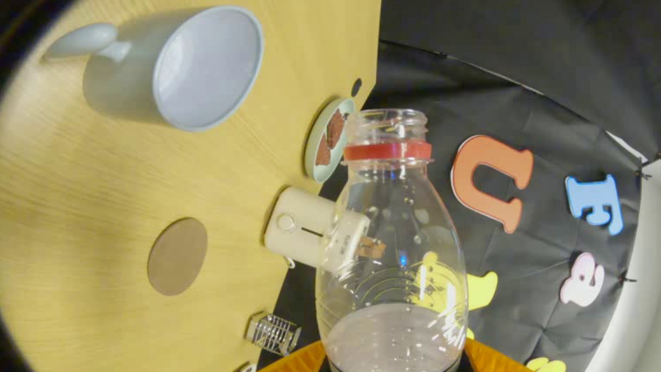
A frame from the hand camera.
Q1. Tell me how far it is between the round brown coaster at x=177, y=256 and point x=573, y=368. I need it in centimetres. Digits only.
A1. 152.1

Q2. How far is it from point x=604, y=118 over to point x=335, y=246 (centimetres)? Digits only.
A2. 139.7

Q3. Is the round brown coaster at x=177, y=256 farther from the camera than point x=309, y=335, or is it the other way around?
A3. point x=309, y=335

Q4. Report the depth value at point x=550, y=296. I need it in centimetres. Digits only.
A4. 75.1

